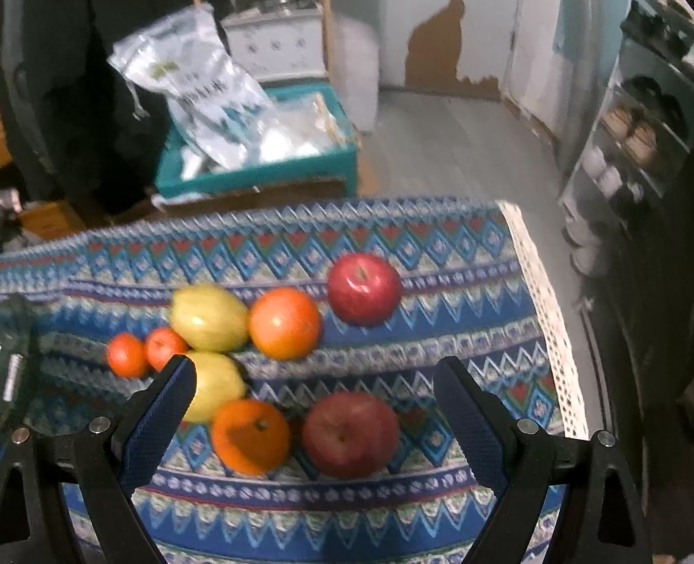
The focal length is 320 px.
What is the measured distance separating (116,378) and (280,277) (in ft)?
0.72

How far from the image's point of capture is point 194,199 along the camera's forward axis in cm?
47.9

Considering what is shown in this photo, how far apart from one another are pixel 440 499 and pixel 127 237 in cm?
46.5

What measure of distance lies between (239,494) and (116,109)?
2.389ft

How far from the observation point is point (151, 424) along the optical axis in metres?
0.07

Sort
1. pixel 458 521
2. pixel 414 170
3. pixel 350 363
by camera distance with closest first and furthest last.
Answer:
pixel 458 521 < pixel 350 363 < pixel 414 170

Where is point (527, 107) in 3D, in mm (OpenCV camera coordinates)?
(974, -895, 1285)

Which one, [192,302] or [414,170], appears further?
[414,170]

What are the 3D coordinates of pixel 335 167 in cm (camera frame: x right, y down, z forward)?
(-1.7, -19.0, 50.5)

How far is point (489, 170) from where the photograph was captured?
104.4 centimetres

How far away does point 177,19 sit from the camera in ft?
1.19

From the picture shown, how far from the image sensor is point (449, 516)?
0.20 metres

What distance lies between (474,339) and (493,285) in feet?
0.22

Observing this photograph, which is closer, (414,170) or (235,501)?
(235,501)

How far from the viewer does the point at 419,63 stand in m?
1.27

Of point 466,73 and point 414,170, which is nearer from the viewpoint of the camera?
point 414,170

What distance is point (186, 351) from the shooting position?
26.6 centimetres

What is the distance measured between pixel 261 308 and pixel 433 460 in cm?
20.4

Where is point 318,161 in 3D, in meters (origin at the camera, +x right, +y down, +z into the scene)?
(-0.043, -0.195, 0.487)

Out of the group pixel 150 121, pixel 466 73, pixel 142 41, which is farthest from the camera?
pixel 466 73

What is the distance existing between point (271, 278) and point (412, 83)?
4.946 ft

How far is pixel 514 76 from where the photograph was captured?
4.096ft

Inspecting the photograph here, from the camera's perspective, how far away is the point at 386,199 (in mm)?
374
